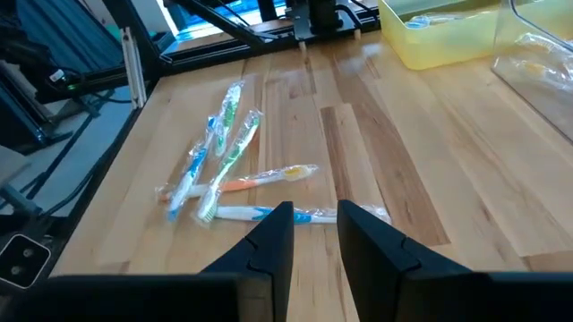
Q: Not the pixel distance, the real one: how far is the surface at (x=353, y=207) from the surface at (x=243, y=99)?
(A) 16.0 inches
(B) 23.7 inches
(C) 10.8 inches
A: A
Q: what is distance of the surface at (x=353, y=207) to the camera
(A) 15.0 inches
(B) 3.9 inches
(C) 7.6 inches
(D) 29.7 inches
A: B
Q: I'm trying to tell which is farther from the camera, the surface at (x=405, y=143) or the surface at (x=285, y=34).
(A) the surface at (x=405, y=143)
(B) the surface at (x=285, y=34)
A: B
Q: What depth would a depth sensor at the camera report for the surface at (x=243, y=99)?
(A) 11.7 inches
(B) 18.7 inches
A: B
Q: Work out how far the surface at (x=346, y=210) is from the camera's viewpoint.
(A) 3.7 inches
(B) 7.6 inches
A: A
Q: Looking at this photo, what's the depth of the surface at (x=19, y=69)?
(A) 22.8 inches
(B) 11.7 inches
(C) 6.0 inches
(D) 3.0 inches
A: A
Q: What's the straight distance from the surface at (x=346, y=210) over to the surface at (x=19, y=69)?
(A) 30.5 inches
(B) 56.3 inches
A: A
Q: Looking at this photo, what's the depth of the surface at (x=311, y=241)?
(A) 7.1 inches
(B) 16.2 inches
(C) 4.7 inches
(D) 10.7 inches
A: D
